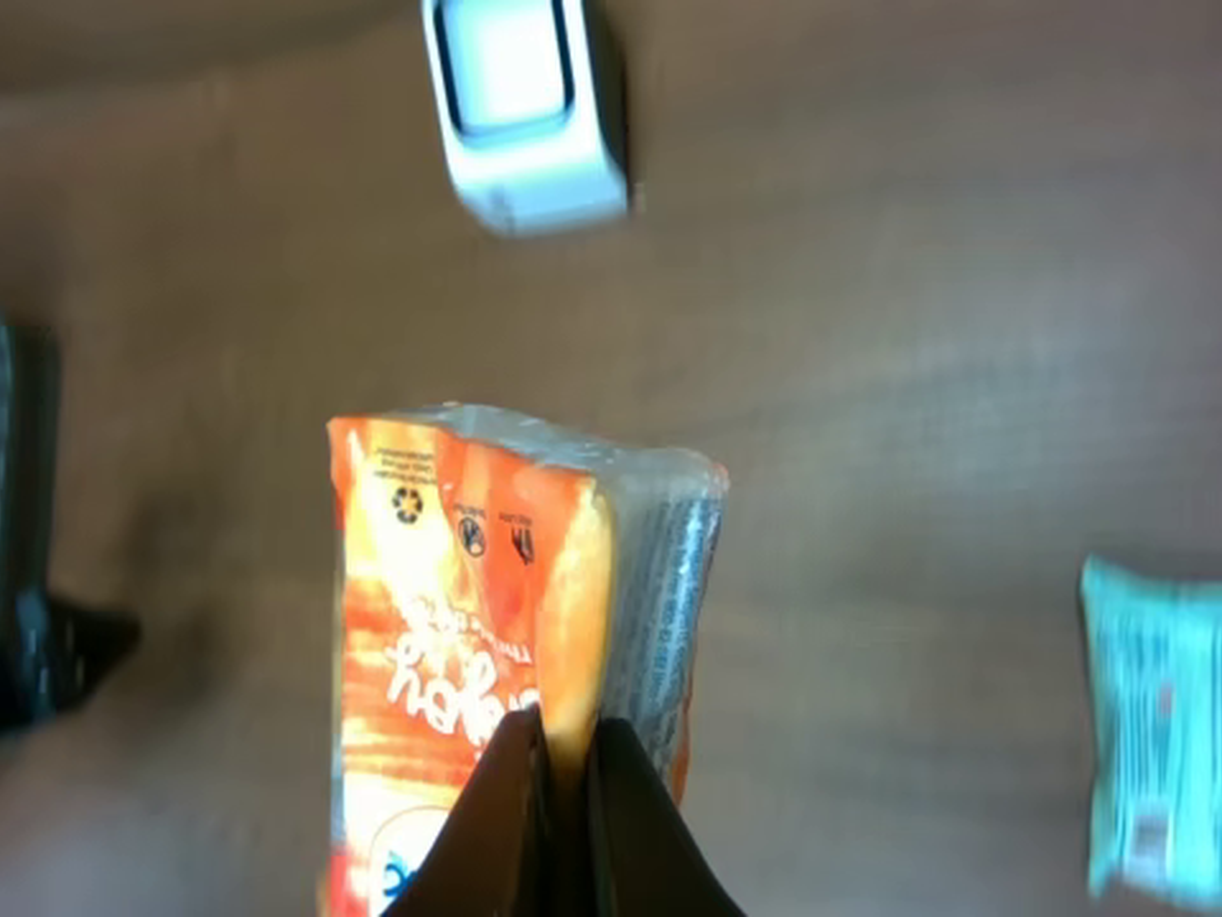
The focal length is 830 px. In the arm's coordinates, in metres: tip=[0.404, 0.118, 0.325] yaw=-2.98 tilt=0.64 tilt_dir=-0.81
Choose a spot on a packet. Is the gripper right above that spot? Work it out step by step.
Packet: at (1205, 648)
Spot straight below the gripper: (851, 585)
Offset right in the image ≈ 0.133 m
Offset up in the image ≈ -0.018 m
Image right, in the arm's axes = (cos(yaw), sin(yaw)) = (cos(-2.98), sin(-2.98)) = (-0.987, -0.161)
Image up, in the arm's axes = (-sin(yaw), cos(yaw)) = (0.161, -0.987)
Move = offset right × image right + offset up × image up = 0.133 × (-0.987, -0.161) + (-0.018) × (0.161, -0.987) = (-0.134, -0.004) m
New position = tip + move = (0.404, 0.118) + (-0.134, -0.004) = (0.270, 0.114) m
Distance to move = √((-0.134)² + (-0.004)²) = 0.134 m
Lined up (within 0.02 m)? 0.134 ≥ 0.02, so no
